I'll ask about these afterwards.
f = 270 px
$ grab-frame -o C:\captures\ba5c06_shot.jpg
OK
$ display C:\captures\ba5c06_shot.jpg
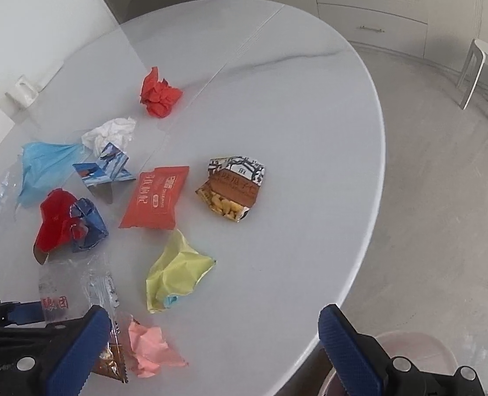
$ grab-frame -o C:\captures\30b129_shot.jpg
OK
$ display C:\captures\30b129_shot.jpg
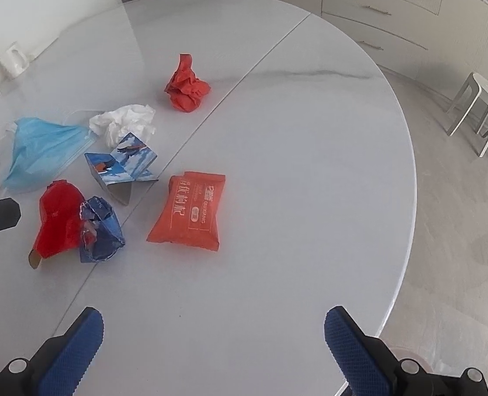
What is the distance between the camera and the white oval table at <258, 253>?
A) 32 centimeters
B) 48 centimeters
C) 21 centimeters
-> C
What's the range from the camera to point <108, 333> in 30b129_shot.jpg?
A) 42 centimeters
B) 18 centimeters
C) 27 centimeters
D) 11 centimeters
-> B
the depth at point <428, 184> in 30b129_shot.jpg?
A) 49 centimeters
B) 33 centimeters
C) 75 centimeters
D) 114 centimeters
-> D
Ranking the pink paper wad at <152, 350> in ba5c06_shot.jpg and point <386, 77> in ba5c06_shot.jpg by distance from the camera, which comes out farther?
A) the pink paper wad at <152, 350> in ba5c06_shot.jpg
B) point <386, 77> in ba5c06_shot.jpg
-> B
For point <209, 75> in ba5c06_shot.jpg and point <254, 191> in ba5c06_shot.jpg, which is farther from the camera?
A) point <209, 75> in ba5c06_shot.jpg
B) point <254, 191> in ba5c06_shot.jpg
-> A
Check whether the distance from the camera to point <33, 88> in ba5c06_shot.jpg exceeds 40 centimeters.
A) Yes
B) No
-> A
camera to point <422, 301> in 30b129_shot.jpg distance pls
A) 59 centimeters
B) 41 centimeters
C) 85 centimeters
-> C
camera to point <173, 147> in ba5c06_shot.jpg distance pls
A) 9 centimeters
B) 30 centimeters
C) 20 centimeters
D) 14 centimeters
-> B
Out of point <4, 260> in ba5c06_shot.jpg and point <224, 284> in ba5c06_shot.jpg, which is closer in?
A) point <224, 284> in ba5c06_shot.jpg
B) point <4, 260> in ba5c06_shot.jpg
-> A
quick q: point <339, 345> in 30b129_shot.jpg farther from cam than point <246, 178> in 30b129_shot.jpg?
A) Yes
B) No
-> B
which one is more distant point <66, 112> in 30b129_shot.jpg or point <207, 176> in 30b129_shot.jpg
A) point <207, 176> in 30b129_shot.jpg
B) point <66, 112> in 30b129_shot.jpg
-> B
